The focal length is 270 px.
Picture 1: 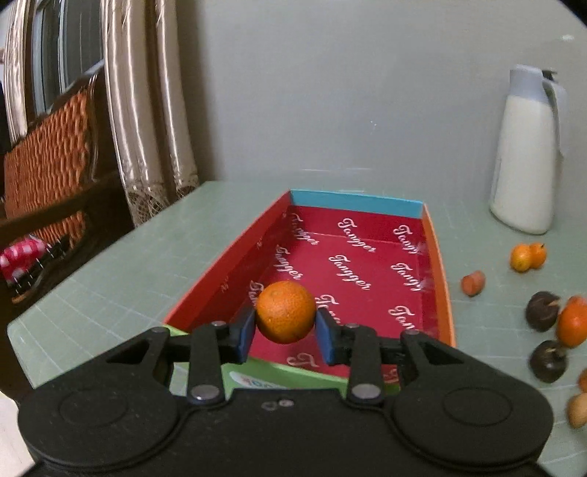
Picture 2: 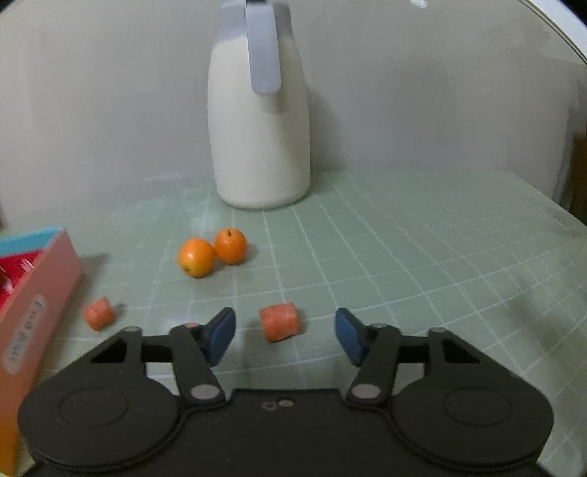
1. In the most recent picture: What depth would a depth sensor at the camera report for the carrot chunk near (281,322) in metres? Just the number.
0.162
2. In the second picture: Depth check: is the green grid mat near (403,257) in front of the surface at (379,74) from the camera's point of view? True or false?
True
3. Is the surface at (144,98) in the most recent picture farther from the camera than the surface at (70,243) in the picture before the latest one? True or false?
False
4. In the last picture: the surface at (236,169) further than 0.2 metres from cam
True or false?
True
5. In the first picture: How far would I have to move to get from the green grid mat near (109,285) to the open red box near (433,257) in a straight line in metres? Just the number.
0.349
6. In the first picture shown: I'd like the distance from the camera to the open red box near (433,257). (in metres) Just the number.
0.205
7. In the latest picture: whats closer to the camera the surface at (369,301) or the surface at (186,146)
surface at (369,301)
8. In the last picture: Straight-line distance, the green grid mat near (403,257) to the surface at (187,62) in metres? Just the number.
0.415
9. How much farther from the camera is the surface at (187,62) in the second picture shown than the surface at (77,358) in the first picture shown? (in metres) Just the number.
0.158
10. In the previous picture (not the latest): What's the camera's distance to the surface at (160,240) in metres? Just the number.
0.370
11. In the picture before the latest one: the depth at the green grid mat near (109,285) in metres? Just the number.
0.280
